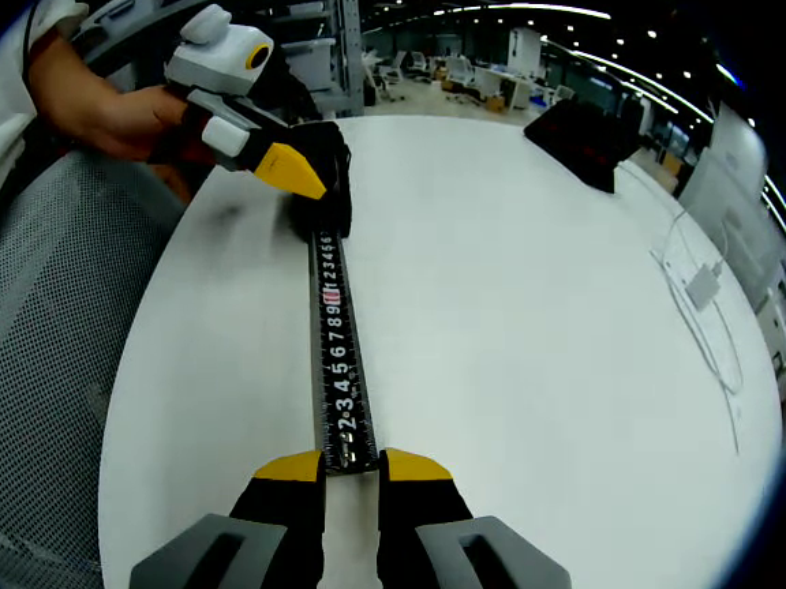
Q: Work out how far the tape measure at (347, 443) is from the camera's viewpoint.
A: Close to 113 mm.
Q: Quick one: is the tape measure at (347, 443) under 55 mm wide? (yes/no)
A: Yes.
